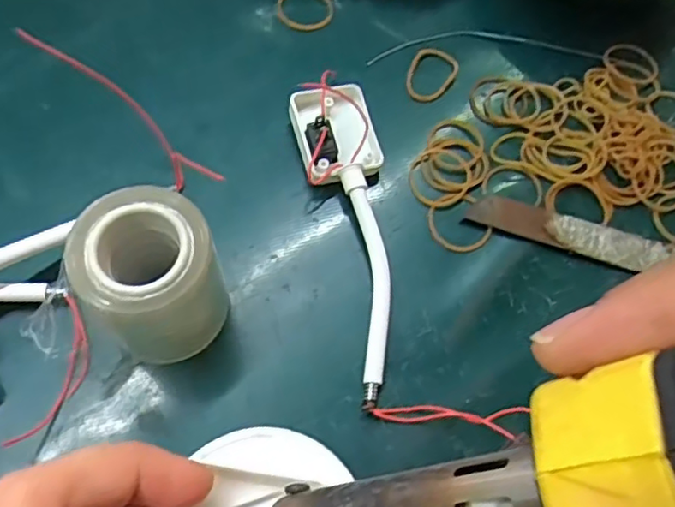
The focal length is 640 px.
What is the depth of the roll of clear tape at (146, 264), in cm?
25.6
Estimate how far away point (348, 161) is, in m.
0.283
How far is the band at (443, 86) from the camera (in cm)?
34.8
